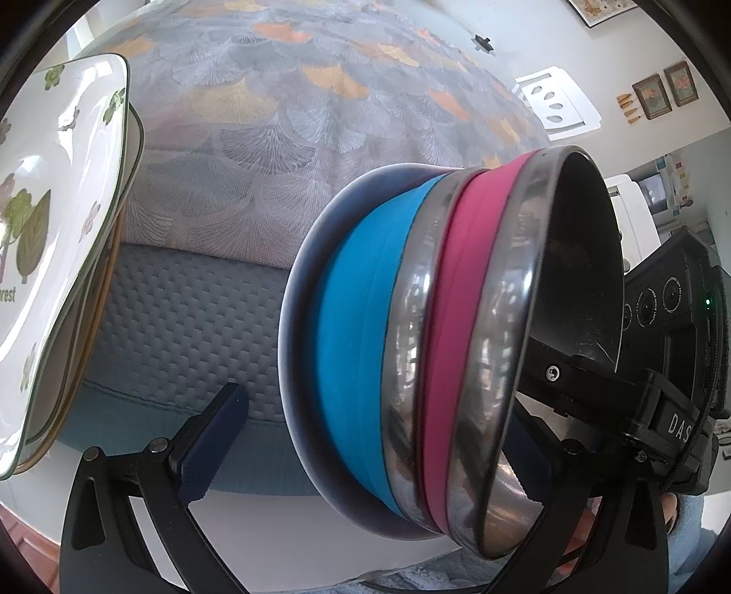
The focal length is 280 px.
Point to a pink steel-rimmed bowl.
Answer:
[461,320]

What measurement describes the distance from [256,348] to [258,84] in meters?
0.16

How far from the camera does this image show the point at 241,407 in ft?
0.31

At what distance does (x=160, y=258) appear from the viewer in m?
0.09

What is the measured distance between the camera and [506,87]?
41.1 cm

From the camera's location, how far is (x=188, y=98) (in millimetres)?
104

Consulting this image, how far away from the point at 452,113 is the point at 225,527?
0.36m

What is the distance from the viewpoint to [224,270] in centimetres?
10.5

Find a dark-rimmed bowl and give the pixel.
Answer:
(297, 320)

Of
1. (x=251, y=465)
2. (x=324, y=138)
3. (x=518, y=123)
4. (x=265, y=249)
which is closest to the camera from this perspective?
(x=251, y=465)

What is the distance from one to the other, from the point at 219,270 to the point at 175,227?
0.03 m

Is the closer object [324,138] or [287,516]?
[287,516]

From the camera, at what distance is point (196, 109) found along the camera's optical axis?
0.11 metres

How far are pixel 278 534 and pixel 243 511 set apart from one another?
0.02 meters

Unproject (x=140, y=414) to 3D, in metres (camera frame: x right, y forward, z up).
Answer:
(-0.088, 0.080, -0.043)

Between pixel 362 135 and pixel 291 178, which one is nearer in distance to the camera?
pixel 291 178

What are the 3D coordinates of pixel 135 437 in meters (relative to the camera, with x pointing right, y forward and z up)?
(-0.093, 0.078, -0.054)

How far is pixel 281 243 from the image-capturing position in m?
0.12

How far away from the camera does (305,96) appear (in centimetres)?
14.2

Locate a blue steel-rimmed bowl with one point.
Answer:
(361, 329)
